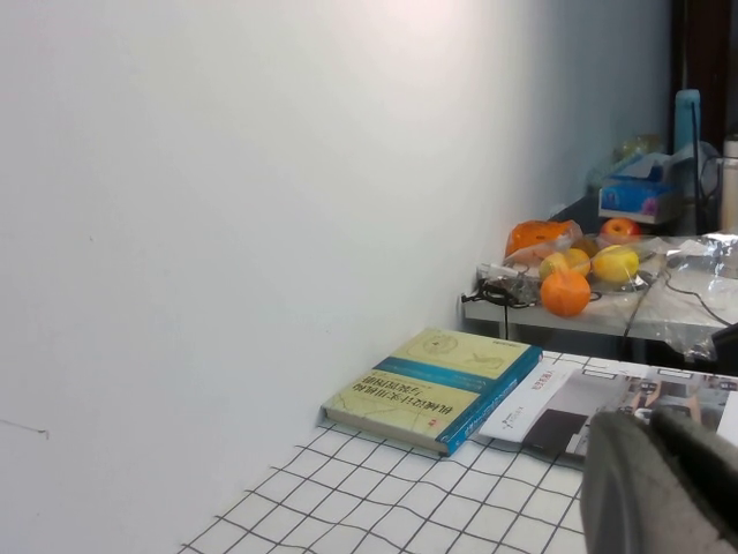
(1) Looking at this photo, what's the depth of the spot at (x=234, y=151) in inches? Return JSON.
Solution: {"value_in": 27.0}
(2) How far away from the viewer does the spot at (x=534, y=225) sit in inches? Return JSON.
Solution: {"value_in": 49.8}
(3) Need depth of the spot at (x=491, y=392) from the camera. Measure in inches. Return JSON.
Solution: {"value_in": 33.8}
(4) Distance of the spot at (x=434, y=36) from the lens in inches? Return JSON.
Solution: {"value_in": 37.6}
